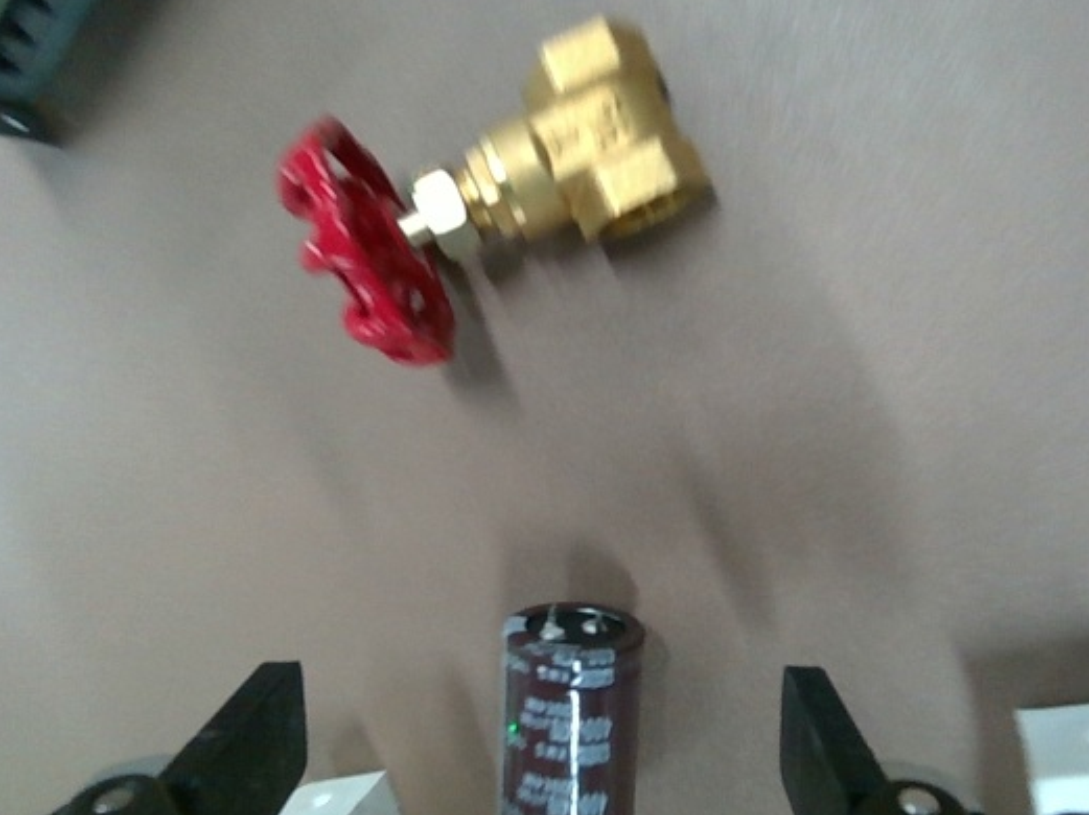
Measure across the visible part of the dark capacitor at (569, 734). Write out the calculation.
Physical size ≈ 2.8 cm
Edges: (500, 730), (636, 738)
Apparent size = √((636 - 500)² + (738 - 730)²) = 136 px
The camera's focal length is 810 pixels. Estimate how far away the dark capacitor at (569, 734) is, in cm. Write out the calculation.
Distance = focal length · physical size / apparent size = 810 · 2.8 / 136 = 16.7 cm
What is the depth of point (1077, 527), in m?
0.154
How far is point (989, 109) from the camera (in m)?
0.149
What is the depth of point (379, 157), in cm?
19.0
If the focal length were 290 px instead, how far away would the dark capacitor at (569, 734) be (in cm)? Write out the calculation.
Distance = focal length · physical size / apparent size = 290 · 2.8 / 136 = 6.0 cm
